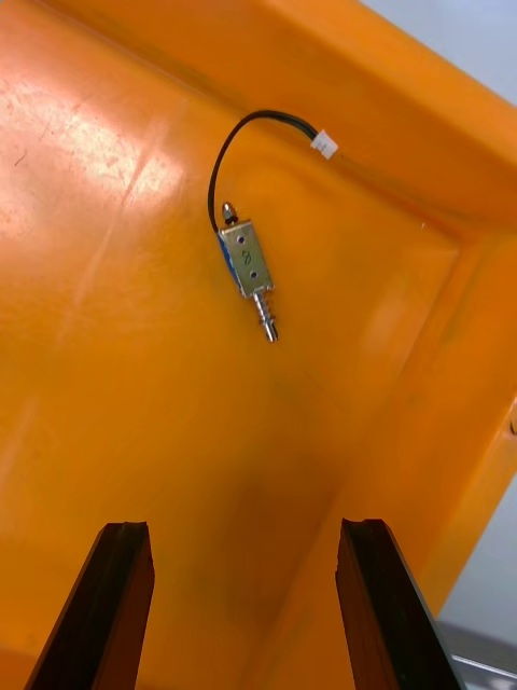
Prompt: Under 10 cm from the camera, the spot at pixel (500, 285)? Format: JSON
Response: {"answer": false}

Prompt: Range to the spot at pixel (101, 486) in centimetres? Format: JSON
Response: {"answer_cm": 19.4}

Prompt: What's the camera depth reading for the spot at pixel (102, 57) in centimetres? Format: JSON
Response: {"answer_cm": 16.9}

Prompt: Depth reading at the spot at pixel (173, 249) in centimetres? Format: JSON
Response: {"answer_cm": 18.4}

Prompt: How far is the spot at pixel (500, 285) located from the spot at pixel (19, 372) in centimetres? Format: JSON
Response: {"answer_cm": 20.5}

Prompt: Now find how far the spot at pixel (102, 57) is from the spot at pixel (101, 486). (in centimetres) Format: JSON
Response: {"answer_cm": 18.3}

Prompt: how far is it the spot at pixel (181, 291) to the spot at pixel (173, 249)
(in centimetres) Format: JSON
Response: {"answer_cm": 1.8}

